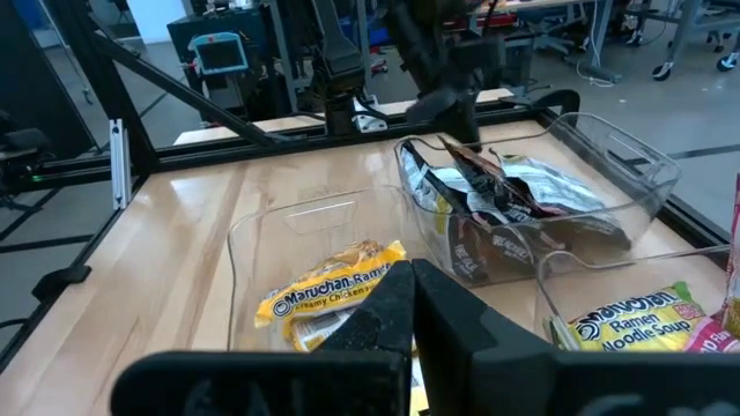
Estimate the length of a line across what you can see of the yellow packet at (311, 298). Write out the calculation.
Real size ≈ 12.4 cm
Edge pixels: (263, 326), (402, 247)
Size in the image = √((402 − 263)² + (326 − 247)²) = 160 px
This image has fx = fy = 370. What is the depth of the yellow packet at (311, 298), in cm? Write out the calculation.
Distance = focal length × real size ÷ size in the image = 370 × 12.4 ÷ 160 = 28.7 cm
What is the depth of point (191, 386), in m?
0.035
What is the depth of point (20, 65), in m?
2.478
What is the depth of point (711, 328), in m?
0.249
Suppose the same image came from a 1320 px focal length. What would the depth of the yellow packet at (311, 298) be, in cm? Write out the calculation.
Distance = focal length × real size ÷ size in the image = 1320 × 12.4 ÷ 160 = 102.3 cm
